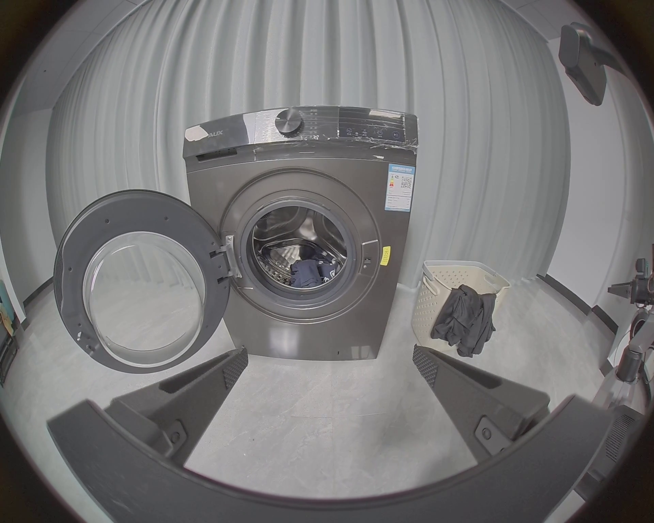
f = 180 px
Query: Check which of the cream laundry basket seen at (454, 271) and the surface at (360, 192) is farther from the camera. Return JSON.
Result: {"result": "cream laundry basket seen at (454, 271)"}
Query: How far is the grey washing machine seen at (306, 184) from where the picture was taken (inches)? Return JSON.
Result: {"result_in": 15.5}
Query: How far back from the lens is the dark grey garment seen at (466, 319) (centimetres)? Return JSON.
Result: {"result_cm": 48.2}
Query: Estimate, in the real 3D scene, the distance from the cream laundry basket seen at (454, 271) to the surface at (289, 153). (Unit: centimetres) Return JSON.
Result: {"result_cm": 87.5}
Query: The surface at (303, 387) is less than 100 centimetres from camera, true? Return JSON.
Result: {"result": true}
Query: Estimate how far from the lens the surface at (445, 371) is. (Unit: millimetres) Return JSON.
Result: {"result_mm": 63}
